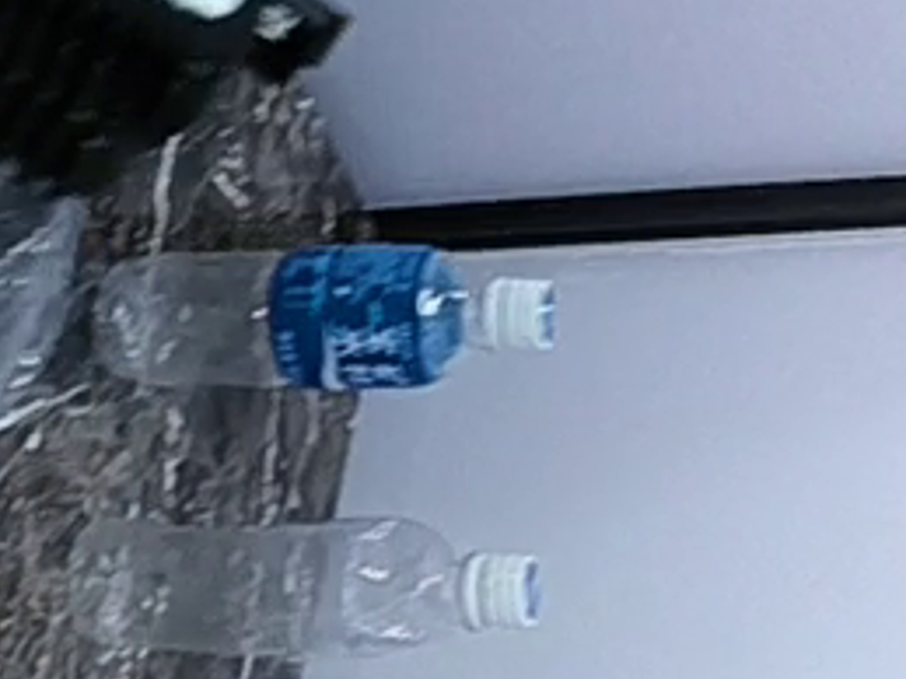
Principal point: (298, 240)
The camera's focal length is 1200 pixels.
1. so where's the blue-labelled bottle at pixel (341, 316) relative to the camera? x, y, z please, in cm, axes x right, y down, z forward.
(1.9, 3.2, 50.4)
